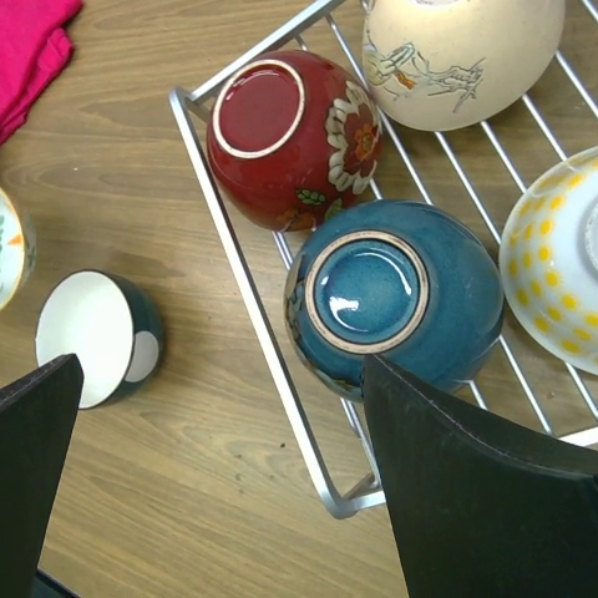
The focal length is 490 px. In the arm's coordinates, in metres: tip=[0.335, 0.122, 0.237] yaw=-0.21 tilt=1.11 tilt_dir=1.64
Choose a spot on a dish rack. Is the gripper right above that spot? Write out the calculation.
Dish rack: at (249, 298)
Spot straight below the gripper: (341, 372)
Error right in the picture ≈ -0.055 m
Error up in the picture ≈ 0.044 m
Picture right, in the arm's axes = (cos(yaw), sin(yaw)) = (cos(-0.21), sin(-0.21)) = (0.978, -0.208)
Picture up, in the arm's axes = (-sin(yaw), cos(yaw)) = (0.208, 0.978)
Move = error right × picture right + error up × picture up = -0.055 × (0.978, -0.208) + 0.044 × (0.208, 0.978) = (-0.045, 0.054) m
Goal = tip + move = (0.335, 0.122) + (-0.045, 0.054) = (0.290, 0.176) m
Distance to move = √((-0.045)² + 0.054²) = 0.070 m
Lined up (within 0.02 m)? 0.070 ≥ 0.02, so no
